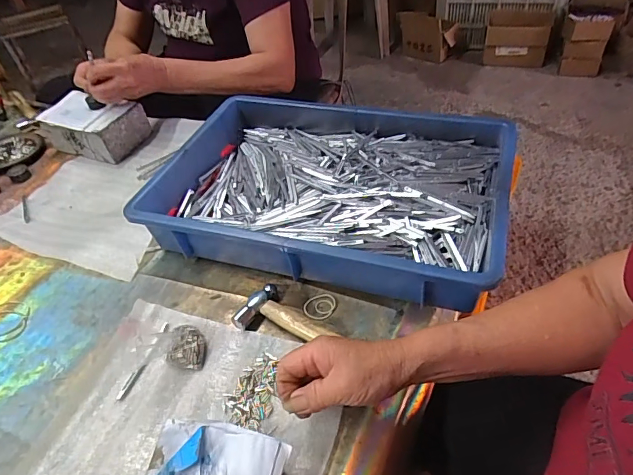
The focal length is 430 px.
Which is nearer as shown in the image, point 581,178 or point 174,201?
point 174,201

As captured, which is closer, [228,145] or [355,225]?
[355,225]

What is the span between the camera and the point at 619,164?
1247mm

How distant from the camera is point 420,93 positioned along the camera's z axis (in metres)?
1.623

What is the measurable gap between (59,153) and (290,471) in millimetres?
675

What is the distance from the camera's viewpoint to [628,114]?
1374 mm

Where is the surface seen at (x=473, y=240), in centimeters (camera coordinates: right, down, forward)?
(17.2, 0.3, 47.0)

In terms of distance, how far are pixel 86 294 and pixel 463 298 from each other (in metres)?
0.438

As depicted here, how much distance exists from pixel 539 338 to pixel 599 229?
0.970m

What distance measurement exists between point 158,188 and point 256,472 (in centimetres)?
35.9

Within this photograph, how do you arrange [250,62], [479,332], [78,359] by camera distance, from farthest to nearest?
[250,62] → [78,359] → [479,332]

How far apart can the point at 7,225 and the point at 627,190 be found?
4.683 feet

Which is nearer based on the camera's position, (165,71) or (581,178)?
(165,71)

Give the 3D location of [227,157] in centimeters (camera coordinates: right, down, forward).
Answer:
(-13.5, -12.1, 66.7)

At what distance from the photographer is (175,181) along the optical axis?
583mm

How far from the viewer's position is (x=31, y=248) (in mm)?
588

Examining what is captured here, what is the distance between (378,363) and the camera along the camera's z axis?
33.8 centimetres

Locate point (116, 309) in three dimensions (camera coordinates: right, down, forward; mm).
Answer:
(-234, 86, 520)

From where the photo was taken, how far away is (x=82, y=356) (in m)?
0.475

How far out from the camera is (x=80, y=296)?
53.5 centimetres

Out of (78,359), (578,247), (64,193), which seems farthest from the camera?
(578,247)

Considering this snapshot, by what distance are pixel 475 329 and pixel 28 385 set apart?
44.6cm

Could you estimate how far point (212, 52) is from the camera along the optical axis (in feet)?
2.939
